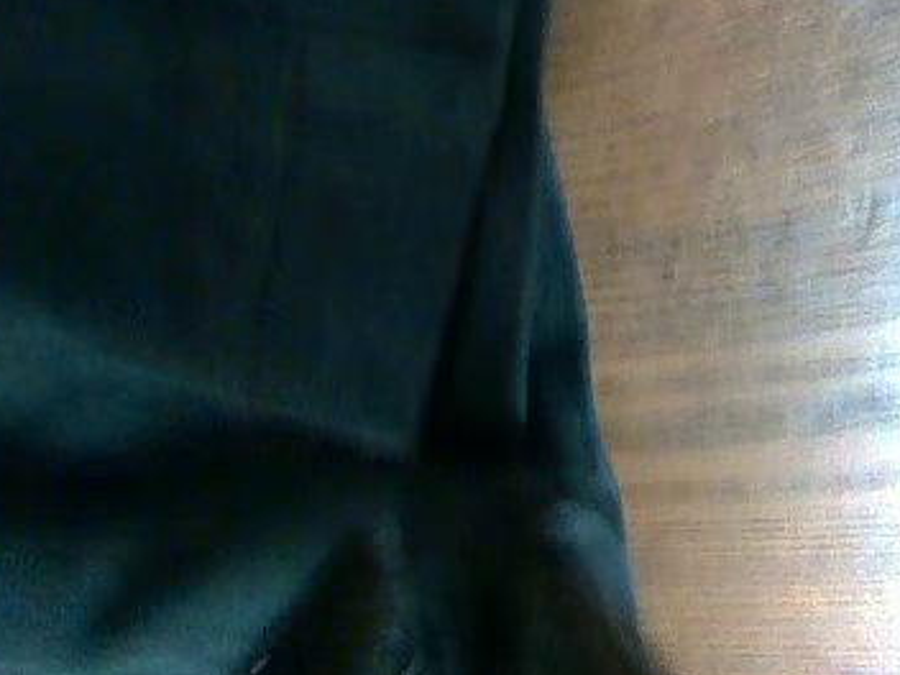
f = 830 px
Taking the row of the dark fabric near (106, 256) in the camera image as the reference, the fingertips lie below it.
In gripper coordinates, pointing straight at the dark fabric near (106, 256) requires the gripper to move up.
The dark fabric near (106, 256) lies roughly 5.8cm from the fingertips.
